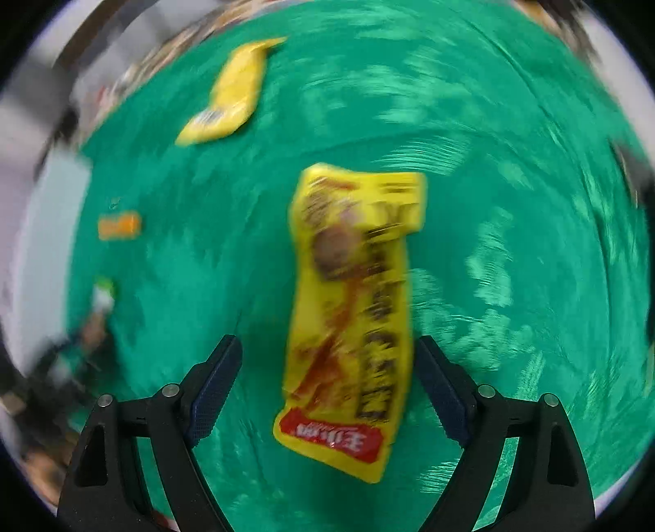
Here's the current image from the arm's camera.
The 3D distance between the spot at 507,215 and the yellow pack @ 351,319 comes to 0.11 meters.
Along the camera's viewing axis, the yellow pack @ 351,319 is 0.13 meters out.
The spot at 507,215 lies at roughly 0.11 meters from the camera.
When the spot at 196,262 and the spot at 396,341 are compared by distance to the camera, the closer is the spot at 396,341.
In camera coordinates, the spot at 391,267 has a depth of 0.13 meters.
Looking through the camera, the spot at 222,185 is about 0.17 meters away.
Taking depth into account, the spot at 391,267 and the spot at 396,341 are 0.04 meters apart.
